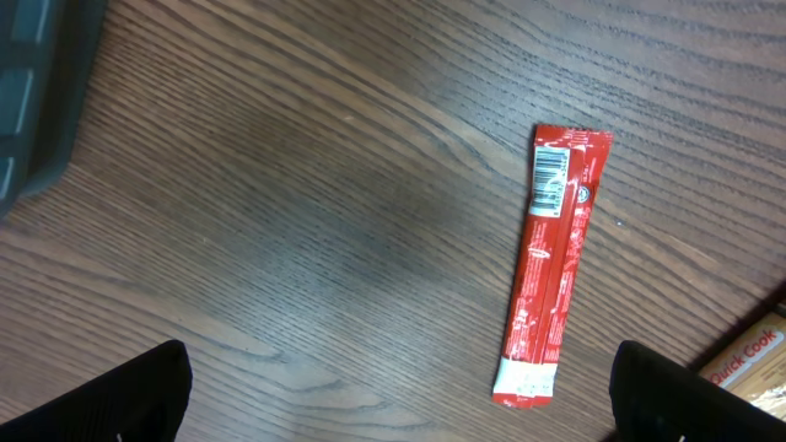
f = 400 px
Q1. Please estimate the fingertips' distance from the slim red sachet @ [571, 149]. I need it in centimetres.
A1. Around 14 cm

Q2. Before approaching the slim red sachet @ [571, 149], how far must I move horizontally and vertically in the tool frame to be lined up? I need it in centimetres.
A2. 8 cm right, then 2 cm up

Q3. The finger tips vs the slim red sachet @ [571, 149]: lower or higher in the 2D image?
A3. Lower

